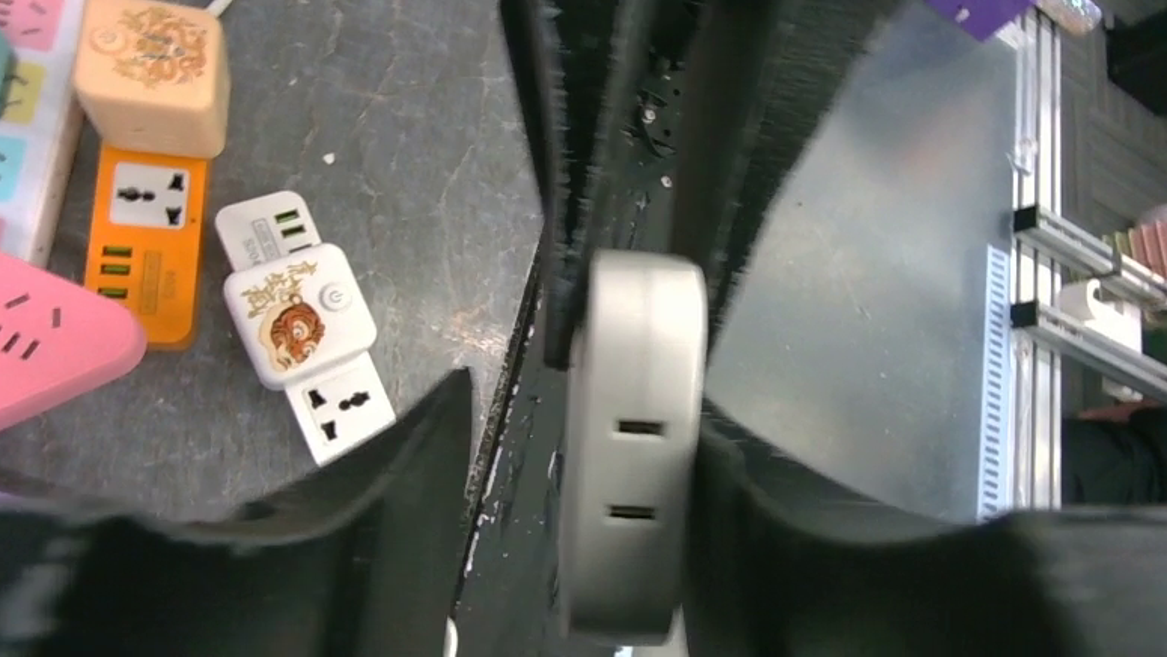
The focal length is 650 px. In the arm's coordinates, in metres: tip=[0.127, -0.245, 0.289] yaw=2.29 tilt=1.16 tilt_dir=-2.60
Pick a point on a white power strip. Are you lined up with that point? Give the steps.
White power strip: pixel (12, 148)
Spot straight below the gripper: (566, 378)
Gap right in the picture ≈ -0.202 m
Gap up in the picture ≈ 0.133 m
Picture right, in the arm's axes = (cos(yaw), sin(yaw)) = (cos(2.29), sin(2.29)) = (-0.659, 0.752)
Picture up, in the arm's axes = (-sin(yaw), cos(yaw)) = (-0.752, -0.659)
Move = gap right * picture right + gap up * picture up = -0.202 * (-0.659, 0.752) + 0.133 * (-0.752, -0.659) = (0.033, -0.240) m
Target = tip + move = (0.127, -0.245) + (0.033, -0.240) = (0.160, -0.485) m
Length of the move = sqrt(0.033^2 + (-0.240)^2) = 0.242 m
Lined up (within 0.02 m)? 0.242 >= 0.02, so no
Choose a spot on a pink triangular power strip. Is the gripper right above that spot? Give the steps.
Pink triangular power strip: pixel (35, 341)
Spot straight below the gripper: (566, 378)
Gap right in the picture ≈ -0.151 m
Gap up in the picture ≈ 0.025 m
Picture right, in the arm's axes = (cos(yaw), sin(yaw)) = (cos(2.29), sin(2.29)) = (-0.659, 0.752)
Picture up, in the arm's axes = (-sin(yaw), cos(yaw)) = (-0.752, -0.659)
Move = gap right * picture right + gap up * picture up = -0.151 * (-0.659, 0.752) + 0.025 * (-0.752, -0.659) = (0.081, -0.130) m
Target = tip + move = (0.127, -0.245) + (0.081, -0.130) = (0.208, -0.375) m
Length of the move = sqrt(0.081^2 + (-0.130)^2) = 0.153 m
Lined up (within 0.02 m)? 0.153 >= 0.02, so no
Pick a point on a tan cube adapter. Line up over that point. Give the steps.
Tan cube adapter: pixel (149, 70)
Spot straight below the gripper: (566, 378)
Gap right in the picture ≈ -0.136 m
Gap up in the picture ≈ 0.158 m
Picture right, in the arm's axes = (cos(yaw), sin(yaw)) = (cos(2.29), sin(2.29)) = (-0.659, 0.752)
Picture up, in the arm's axes = (-sin(yaw), cos(yaw)) = (-0.752, -0.659)
Move = gap right * picture right + gap up * picture up = -0.136 * (-0.659, 0.752) + 0.158 * (-0.752, -0.659) = (-0.029, -0.206) m
Target = tip + move = (0.127, -0.245) + (-0.029, -0.206) = (0.098, -0.451) m
Length of the move = sqrt((-0.029)^2 + (-0.206)^2) = 0.208 m
Lined up to begin with (within 0.02 m)? 0.208 >= 0.02, so no
